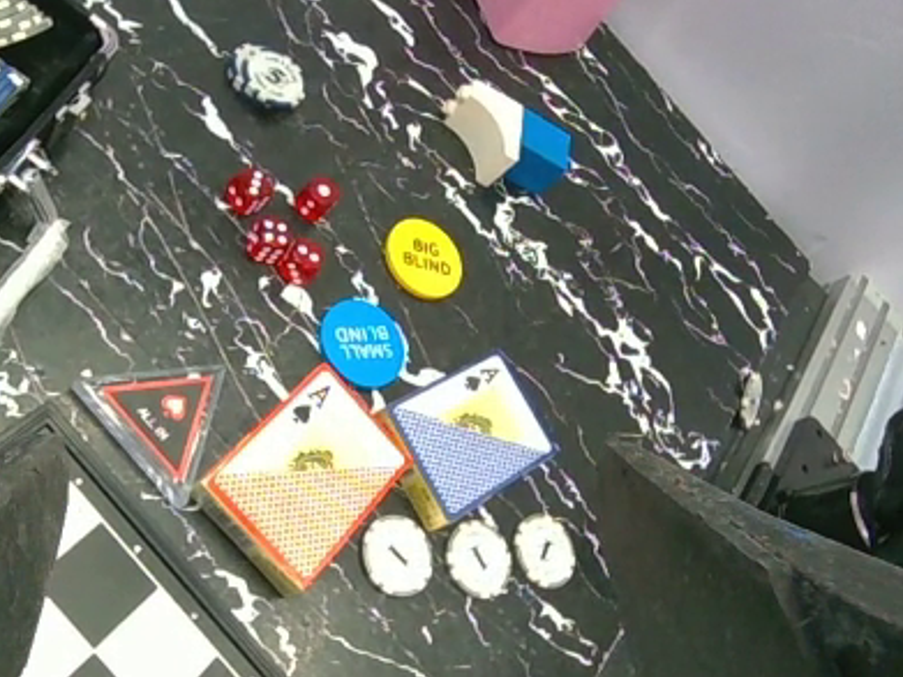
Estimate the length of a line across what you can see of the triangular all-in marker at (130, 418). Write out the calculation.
Physical size ~ 5.2 cm
Edges: (88, 407), (204, 438)
Size in pixels = sqrt((204 - 88)**2 + (438 - 407)**2) = 120 px
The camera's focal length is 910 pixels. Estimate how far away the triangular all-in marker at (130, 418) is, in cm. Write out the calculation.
Depth = focal length * physical size / size in pixels = 910 * 5.2 / 120 = 39.4 cm
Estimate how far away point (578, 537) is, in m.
0.507
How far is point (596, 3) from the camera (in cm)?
64.4
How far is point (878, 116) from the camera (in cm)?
68.1
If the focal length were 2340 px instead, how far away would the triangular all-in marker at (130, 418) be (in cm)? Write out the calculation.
Depth = focal length * physical size / size in pixels = 2340 * 5.2 / 120 = 101.4 cm
